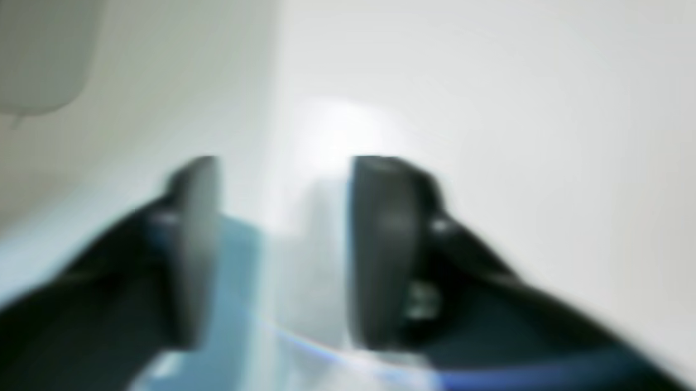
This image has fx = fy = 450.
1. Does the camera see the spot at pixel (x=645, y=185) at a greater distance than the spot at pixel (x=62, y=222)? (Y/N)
Y.
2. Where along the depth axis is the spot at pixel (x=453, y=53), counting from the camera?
0.340 m or so.
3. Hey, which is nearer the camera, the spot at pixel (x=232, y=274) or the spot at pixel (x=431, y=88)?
I'd say the spot at pixel (x=232, y=274).
